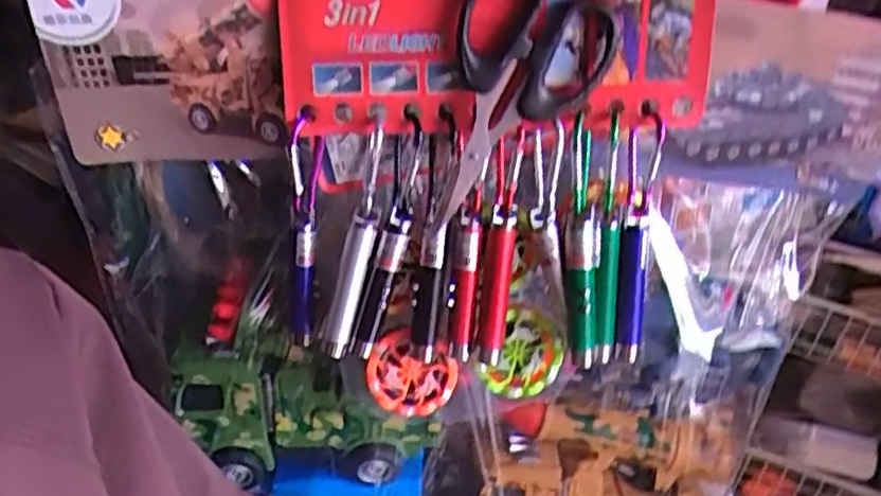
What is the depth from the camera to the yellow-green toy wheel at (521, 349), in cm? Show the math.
Edge pixels: (544, 315), (496, 396)
True size parallel to the image plane ≈ 4.4 cm
Size in the image = √((544 - 496)² + (396 - 315)²) = 94 px
Focal length ≈ 800 px
Depth = focal length × true size / size in the image = 800 × 4.4 / 94 = 37.4 cm
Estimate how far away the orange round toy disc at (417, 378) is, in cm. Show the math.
Edge pixels: (364, 372), (459, 372)
True size parallel to the image plane ≈ 4.4 cm
Size in the image = 459 - 364 = 95 px
Depth = focal length × true size / size in the image = 800 × 4.4 / 95 = 37.1 cm
